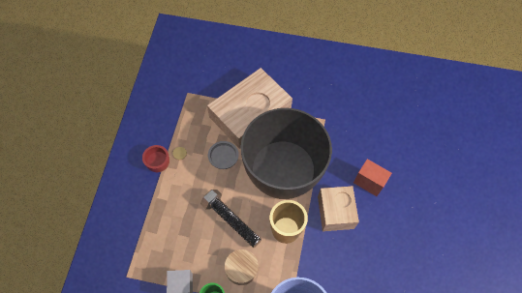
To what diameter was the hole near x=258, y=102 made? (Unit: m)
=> Roughly 0.04 m.
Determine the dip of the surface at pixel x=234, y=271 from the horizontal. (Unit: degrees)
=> Roughly 0 degrees.
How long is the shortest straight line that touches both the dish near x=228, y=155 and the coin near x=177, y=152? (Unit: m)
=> Roughly 0.04 m.
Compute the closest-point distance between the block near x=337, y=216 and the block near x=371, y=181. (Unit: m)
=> Roughly 0.02 m.
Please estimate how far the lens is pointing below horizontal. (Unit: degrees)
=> Roughly 63 degrees.
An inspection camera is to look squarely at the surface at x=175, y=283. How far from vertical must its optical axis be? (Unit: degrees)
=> Roughly 0 degrees.
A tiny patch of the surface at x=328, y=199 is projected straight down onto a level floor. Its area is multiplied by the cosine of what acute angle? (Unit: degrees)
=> Roughly 0 degrees.
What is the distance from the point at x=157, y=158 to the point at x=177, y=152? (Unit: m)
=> Roughly 0.04 m.
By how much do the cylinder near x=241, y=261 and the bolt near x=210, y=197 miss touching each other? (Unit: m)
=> Roughly 0.01 m.
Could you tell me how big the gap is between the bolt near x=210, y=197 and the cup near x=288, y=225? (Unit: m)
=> Roughly 0.02 m.
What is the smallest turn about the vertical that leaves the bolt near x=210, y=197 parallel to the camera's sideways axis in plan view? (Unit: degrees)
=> Roughly 44 degrees.
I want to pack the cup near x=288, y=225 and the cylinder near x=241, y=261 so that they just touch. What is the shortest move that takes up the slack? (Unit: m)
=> Roughly 0.04 m.
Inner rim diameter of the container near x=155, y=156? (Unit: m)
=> Roughly 0.04 m.
